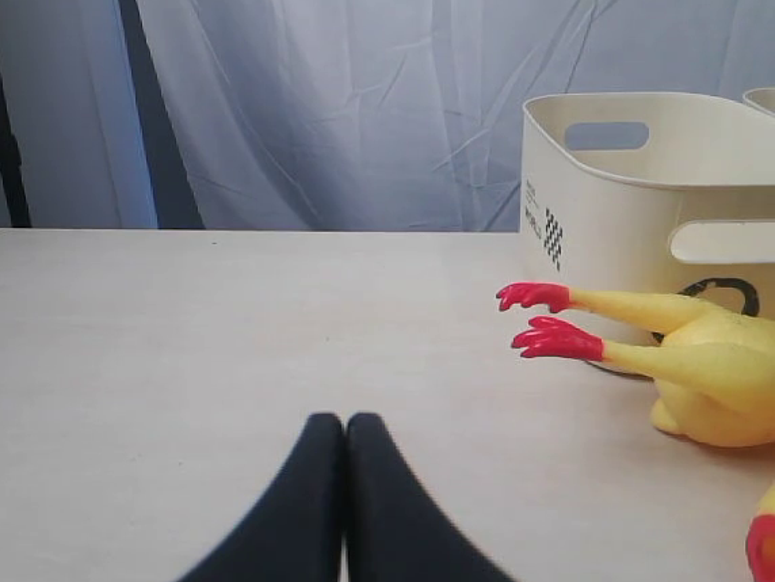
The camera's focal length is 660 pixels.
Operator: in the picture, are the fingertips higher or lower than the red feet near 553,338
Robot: lower
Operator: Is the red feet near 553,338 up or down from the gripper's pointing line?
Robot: down
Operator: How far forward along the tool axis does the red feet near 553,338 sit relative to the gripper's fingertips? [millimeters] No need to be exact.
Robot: 219 mm
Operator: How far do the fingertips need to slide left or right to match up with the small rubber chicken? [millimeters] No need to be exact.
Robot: 192 mm right
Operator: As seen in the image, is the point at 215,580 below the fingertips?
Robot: yes
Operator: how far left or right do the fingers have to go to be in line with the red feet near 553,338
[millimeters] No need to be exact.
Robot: 111 mm right
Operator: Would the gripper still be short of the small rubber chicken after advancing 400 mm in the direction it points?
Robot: no
